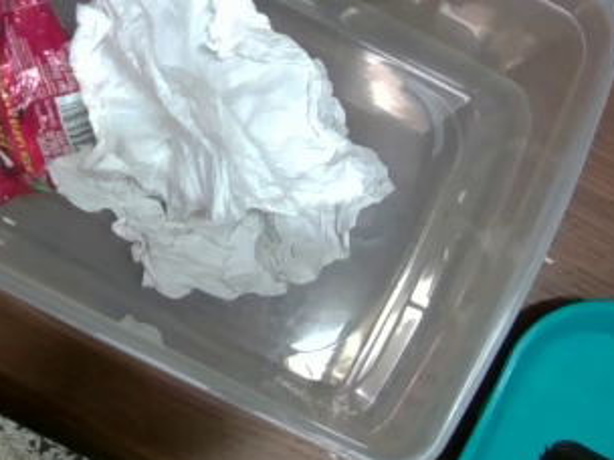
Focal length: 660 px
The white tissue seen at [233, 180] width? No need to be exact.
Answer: 12 cm
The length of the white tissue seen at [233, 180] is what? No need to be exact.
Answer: 16 cm
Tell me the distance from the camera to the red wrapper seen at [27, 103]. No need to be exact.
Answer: 30 cm
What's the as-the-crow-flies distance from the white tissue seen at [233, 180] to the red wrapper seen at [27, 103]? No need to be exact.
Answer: 10 cm
